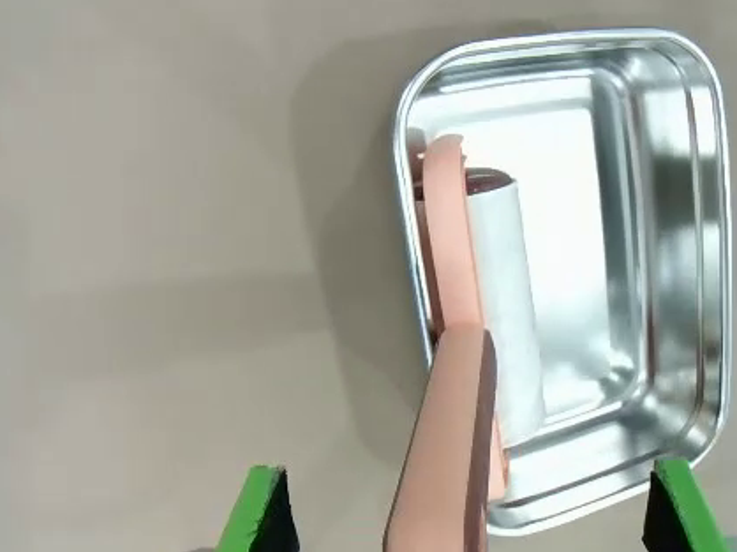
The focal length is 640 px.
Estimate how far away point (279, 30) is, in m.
0.222
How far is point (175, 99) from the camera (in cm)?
21.7
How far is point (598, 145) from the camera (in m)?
0.273
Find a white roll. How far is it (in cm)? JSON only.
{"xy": [494, 210], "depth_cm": 21.8}
